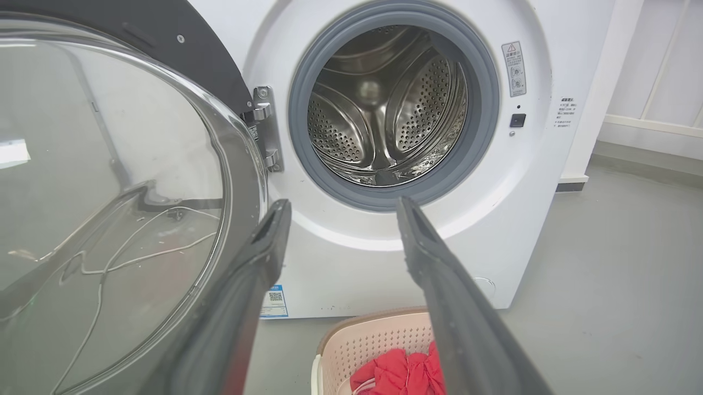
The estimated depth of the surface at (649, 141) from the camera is 135.7 centimeters.
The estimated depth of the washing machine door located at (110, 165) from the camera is 22.9 centimeters.
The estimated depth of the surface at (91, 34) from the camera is 20.0 centimeters.
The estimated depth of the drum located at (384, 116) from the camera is 80.9 centimeters.
